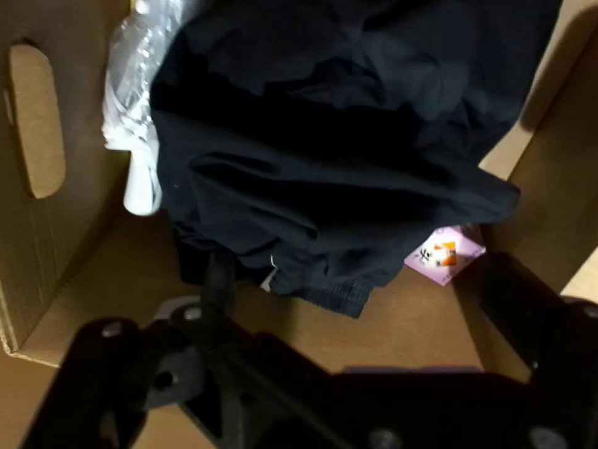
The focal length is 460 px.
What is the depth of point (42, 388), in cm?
36.2
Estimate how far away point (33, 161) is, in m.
0.312
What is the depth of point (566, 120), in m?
0.348
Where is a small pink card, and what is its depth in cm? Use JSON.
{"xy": [448, 251], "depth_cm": 39.4}
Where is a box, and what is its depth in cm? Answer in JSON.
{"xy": [76, 259], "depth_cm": 39.5}
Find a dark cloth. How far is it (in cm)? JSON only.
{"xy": [337, 103], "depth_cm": 29.9}
